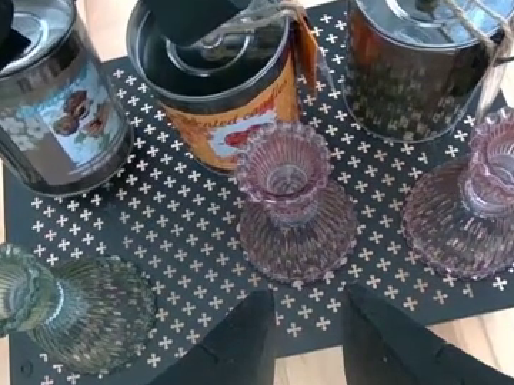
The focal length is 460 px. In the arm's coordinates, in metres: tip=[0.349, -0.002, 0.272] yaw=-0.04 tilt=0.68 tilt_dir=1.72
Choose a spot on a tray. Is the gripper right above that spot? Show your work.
Tray: at (486, 293)
Going straight down, the gripper lands at: (328, 343)
Gap right in the image ≈ 0.085 m
Gap up in the image ≈ 0.025 m
Image right, in the arm's axes = (cos(yaw), sin(yaw)) = (cos(-0.04), sin(-0.04)) = (0.999, -0.040)
Image up, in the arm's axes = (-sin(yaw), cos(yaw)) = (0.040, 0.999)
Move = gap right × image right + gap up × image up = 0.085 × (0.999, -0.040) + 0.025 × (0.040, 0.999) = (0.086, 0.022) m
Goal = tip + move = (0.349, -0.002) + (0.086, 0.022) = (0.435, 0.020) m
Length of the move = √(0.086² + 0.022²) = 0.089 m
Lined up (within 0.02 m)? 0.089 ≥ 0.02, so no
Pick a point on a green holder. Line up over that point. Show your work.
Green holder: at (43, 305)
Going straight down, the gripper lands at: (328, 343)
Gap right in the image ≈ -0.119 m
Gap up in the image ≈ 0.011 m
Image right, in the arm's axes = (cos(yaw), sin(yaw)) = (cos(-0.04), sin(-0.04)) = (0.999, -0.040)
Image up, in the arm's axes = (-sin(yaw), cos(yaw)) = (0.040, 0.999)
Move = gap right × image right + gap up × image up = -0.119 × (0.999, -0.040) + 0.011 × (0.040, 0.999) = (-0.118, 0.016) m
Goal = tip + move = (0.349, -0.002) + (-0.118, 0.016) = (0.231, 0.014) m
Length of the move = √((-0.118)² + 0.016²) = 0.119 m
Lined up before the move (within 0.02 m)? 0.119 ≥ 0.02, so no
